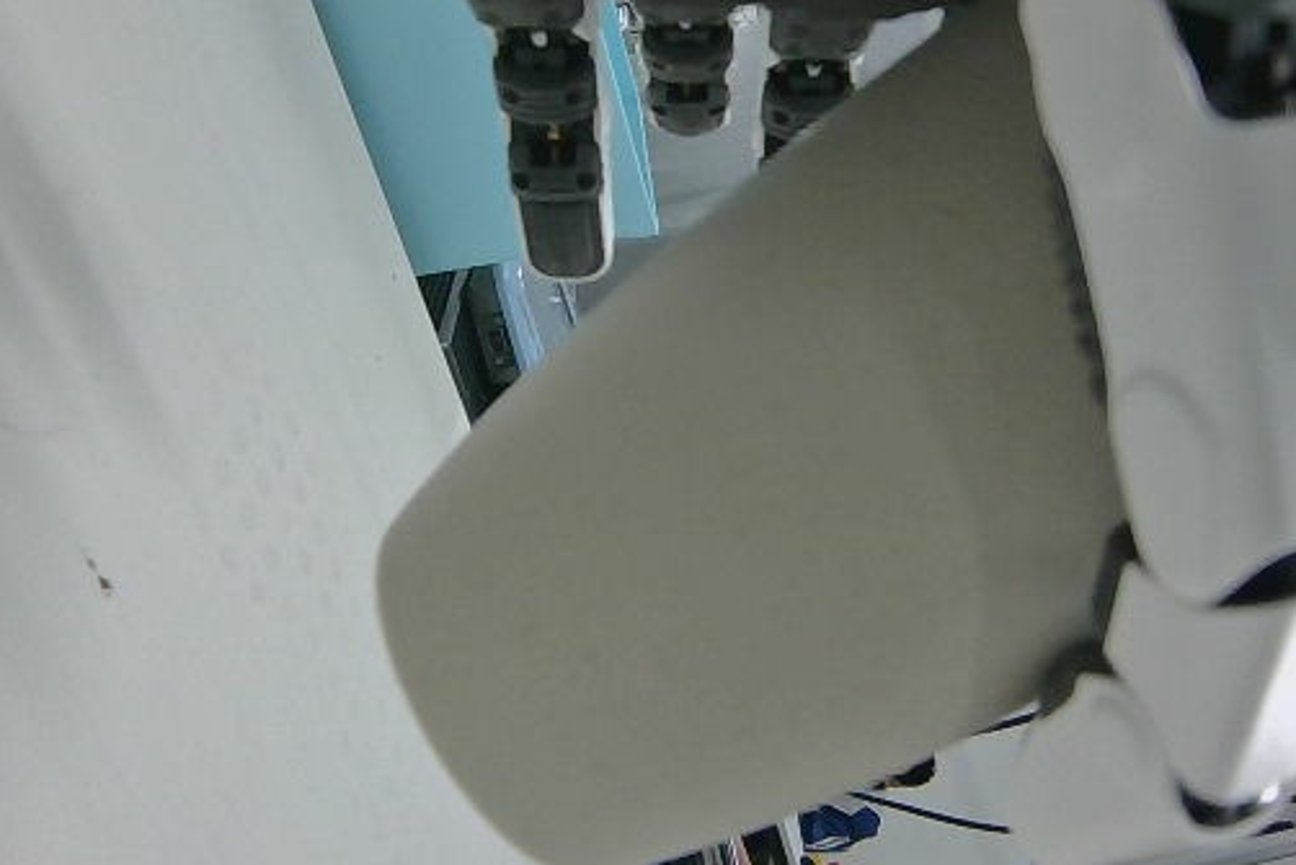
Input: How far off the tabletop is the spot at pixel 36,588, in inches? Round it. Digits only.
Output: 0
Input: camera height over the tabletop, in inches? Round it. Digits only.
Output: 6
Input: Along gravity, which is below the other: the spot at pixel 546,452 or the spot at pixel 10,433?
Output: spot at pixel 10,433
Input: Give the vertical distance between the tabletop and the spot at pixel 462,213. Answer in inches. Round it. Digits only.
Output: 1
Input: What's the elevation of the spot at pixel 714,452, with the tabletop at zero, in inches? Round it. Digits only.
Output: 6
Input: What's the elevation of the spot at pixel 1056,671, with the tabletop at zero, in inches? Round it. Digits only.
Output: 7
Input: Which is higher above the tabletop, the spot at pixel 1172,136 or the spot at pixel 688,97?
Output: spot at pixel 1172,136
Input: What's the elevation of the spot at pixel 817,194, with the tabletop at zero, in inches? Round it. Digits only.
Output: 7
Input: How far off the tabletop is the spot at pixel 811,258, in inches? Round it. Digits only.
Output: 6
